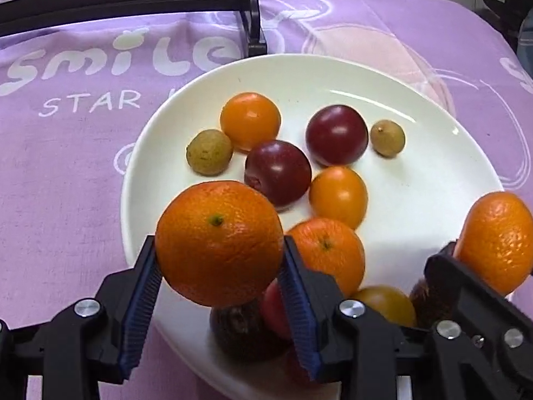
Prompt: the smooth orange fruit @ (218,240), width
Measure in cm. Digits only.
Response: 4.1

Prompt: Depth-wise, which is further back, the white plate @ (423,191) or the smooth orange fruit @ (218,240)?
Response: white plate

